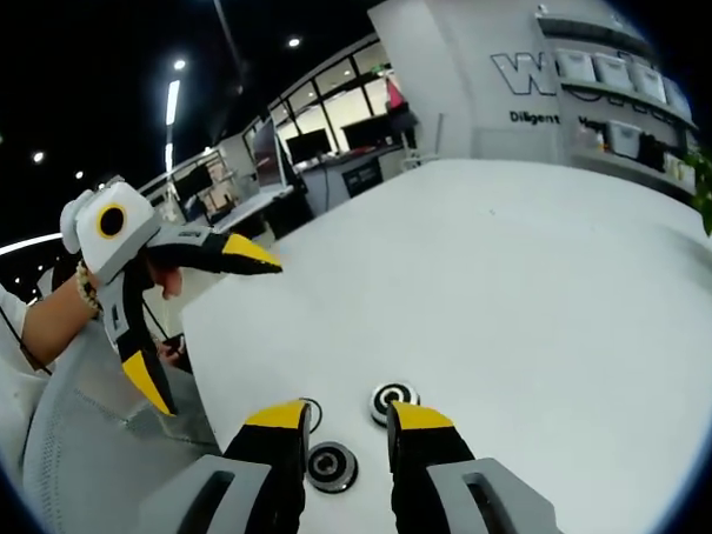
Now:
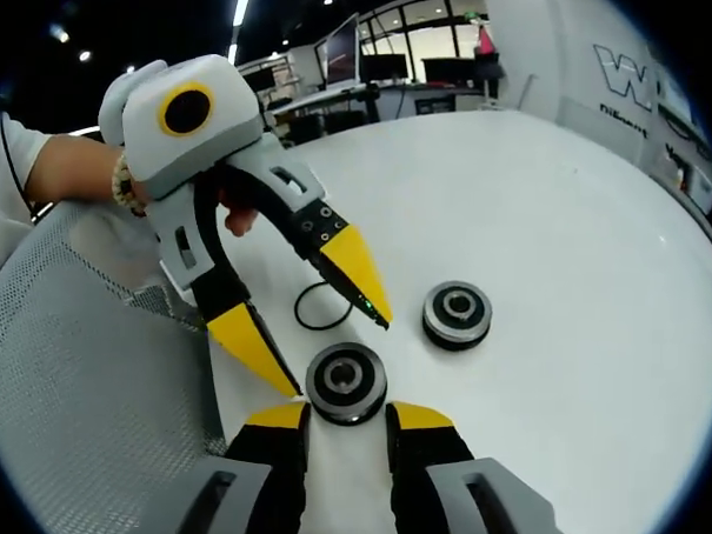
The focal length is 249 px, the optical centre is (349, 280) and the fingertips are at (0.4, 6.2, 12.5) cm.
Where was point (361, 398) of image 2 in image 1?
[340, 474]
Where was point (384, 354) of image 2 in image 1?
[350, 441]
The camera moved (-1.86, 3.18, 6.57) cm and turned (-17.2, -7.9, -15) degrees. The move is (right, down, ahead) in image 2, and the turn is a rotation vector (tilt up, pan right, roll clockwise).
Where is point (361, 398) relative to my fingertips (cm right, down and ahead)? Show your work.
Same point in image 1: (340, 474)
Lens distortion: too large to triangulate
Estimated depth ~ 10.9 cm
Right of the camera ~ 0.6 cm
Down from the camera ~ 5.6 cm
From the fingertips = (right, down, depth) - fingertips = (0.6, 5.6, 10.9) - (0.4, 6.2, 12.5) = (0.2, -0.6, -1.6) cm
If I closed now, would that point be between the fingertips? yes
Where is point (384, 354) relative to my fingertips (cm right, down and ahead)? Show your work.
Same point in image 1: (350, 441)
Lens distortion: too large to triangulate
Estimated depth ~ 14.3 cm
Right of the camera ~ 2.1 cm
Down from the camera ~ 4.4 cm
From the fingertips = (right, down, depth) - fingertips = (2.1, 4.4, 14.3) - (0.4, 6.2, 12.5) = (1.7, -1.8, 1.8) cm
If I closed now, would that point be between the fingertips? no
